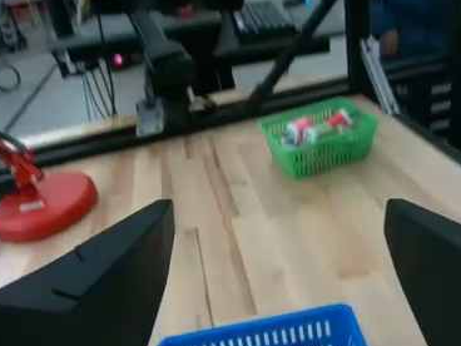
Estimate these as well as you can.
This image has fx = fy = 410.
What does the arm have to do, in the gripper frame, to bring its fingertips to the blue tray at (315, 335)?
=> 4.4 cm right, 19.7 cm down, 15.2 cm forward.
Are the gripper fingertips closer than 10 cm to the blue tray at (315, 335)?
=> No.
